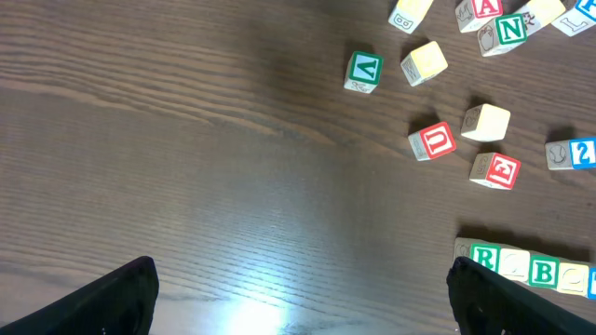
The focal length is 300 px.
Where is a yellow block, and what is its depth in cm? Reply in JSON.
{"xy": [426, 55], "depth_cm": 30.0}
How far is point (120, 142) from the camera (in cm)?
32.0
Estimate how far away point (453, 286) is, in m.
0.090
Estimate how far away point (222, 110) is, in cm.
32.4
